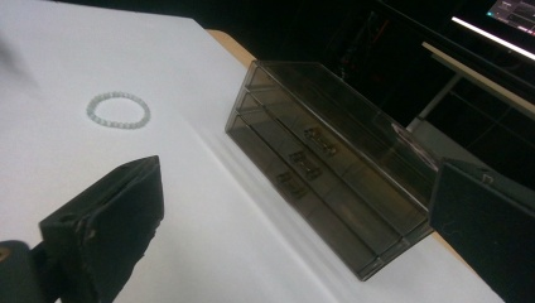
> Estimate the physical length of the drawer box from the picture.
The length of the drawer box is about 231 mm.
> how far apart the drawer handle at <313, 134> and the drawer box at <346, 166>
Straight-line distance, the drawer handle at <313, 134> to the drawer box at <346, 166>: 43 mm.
